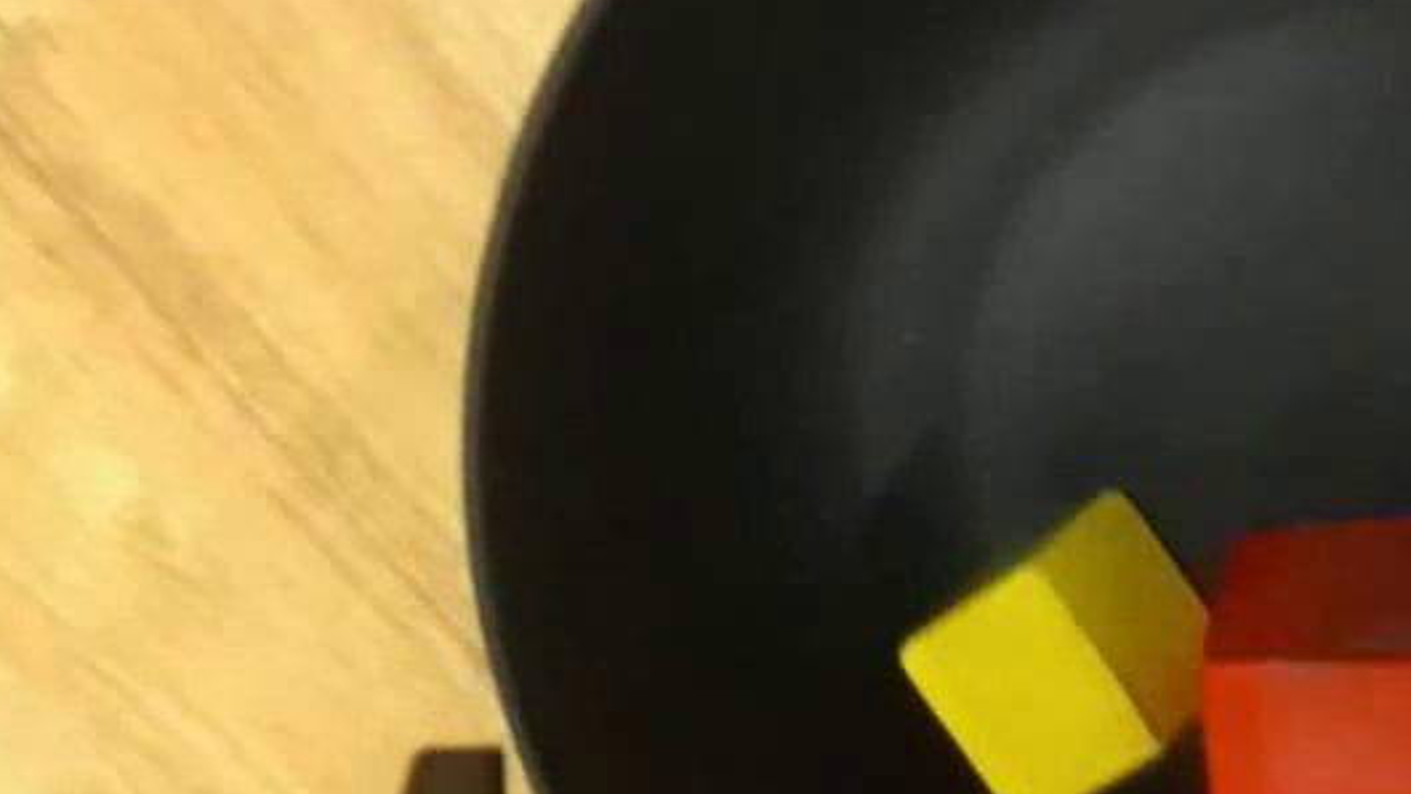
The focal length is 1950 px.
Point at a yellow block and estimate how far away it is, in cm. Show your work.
Position in the image: (1034, 683)
Endpoints: (960, 748), (1186, 584)
Apparent span = sqrt((1186 - 960)^2 + (748 - 584)^2) = 279 px
Actual span ≈ 3.4 cm
Distance = focal length * actual span / apparent span = 1950 * 3.4 / 279 = 23.8 cm
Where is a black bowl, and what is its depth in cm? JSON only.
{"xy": [1329, 195], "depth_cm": 22.5}
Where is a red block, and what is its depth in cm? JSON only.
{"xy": [1393, 755], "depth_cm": 20.8}
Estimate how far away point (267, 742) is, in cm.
29.9
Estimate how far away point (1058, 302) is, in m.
0.237
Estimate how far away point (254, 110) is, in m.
0.264
